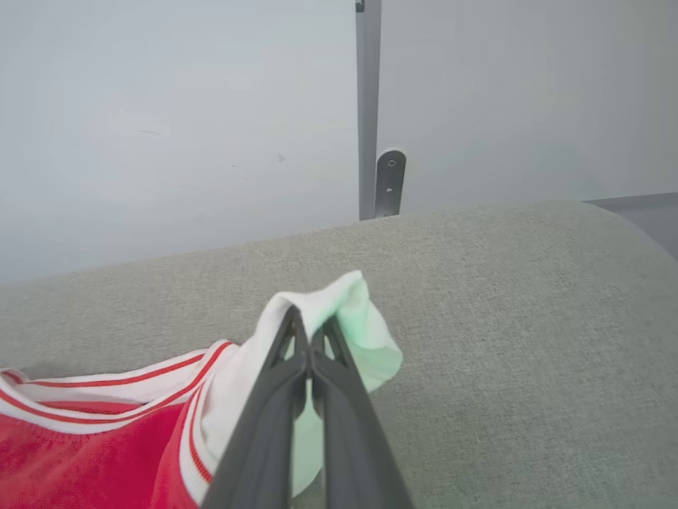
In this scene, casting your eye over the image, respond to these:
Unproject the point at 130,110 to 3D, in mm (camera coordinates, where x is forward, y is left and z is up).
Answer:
(376, 241, 166)

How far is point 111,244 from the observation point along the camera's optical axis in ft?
1.699

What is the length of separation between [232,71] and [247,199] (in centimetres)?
18.7

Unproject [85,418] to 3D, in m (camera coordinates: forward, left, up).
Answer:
(0.188, 0.149, -0.097)

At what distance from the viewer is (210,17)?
322 mm

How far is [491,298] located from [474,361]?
2.30 inches

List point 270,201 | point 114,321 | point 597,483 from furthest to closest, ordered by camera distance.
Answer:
point 270,201, point 114,321, point 597,483

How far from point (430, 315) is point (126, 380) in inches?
8.50

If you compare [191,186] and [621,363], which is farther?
[191,186]

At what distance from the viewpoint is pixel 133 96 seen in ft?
1.195

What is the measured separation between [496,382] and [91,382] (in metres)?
0.262

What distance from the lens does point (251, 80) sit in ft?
1.246

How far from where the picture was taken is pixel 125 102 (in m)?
0.368

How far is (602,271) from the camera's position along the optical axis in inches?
11.81

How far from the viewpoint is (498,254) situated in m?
0.312

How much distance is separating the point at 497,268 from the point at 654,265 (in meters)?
0.129

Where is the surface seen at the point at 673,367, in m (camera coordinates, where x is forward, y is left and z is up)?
(0.244, -0.222, -0.075)

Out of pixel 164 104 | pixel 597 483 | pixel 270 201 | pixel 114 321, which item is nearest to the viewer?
pixel 597 483

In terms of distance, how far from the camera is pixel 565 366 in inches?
9.58

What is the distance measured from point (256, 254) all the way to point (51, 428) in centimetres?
19.0

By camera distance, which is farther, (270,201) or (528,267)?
(270,201)

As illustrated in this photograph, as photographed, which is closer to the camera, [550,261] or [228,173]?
[550,261]

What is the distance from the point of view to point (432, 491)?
193mm
